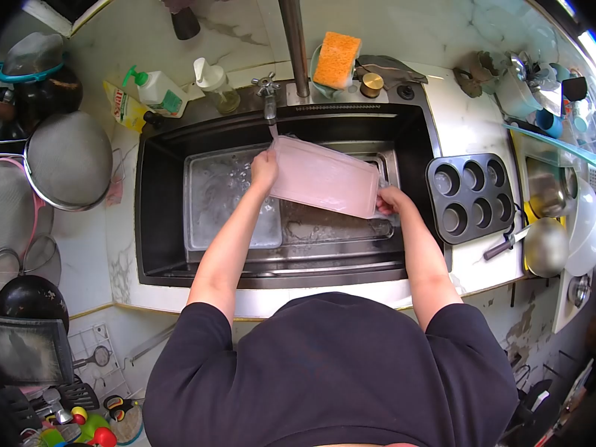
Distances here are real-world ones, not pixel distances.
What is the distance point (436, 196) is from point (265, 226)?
453mm

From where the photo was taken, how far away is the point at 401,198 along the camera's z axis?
496 millimetres

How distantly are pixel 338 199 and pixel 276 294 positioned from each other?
279 millimetres

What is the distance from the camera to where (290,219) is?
0.663 metres

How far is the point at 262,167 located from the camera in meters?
0.463

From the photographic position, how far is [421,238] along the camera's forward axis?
1.309 ft

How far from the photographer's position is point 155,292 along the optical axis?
1.562ft

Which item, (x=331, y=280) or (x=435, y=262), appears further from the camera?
(x=331, y=280)

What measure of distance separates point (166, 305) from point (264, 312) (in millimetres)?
264

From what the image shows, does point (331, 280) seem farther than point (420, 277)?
Yes

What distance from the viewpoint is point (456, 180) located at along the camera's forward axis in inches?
16.26

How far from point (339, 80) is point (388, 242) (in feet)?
1.495

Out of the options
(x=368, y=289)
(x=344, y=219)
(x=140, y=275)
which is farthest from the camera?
(x=344, y=219)

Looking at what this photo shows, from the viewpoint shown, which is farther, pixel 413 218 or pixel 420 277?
pixel 413 218

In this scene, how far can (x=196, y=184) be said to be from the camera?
2.261 ft

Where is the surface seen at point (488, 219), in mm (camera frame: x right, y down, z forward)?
(447, -13, 400)

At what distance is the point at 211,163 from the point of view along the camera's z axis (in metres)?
0.684

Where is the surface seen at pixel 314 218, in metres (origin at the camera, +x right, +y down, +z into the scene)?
(0.048, -0.013, 0.660)

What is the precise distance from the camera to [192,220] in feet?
2.243

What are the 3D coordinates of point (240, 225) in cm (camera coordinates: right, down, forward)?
(-10.2, 0.4, 39.6)

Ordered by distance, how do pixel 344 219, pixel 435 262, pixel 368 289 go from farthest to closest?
pixel 344 219
pixel 368 289
pixel 435 262

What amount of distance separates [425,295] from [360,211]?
30.6cm

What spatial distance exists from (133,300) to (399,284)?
0.670 m
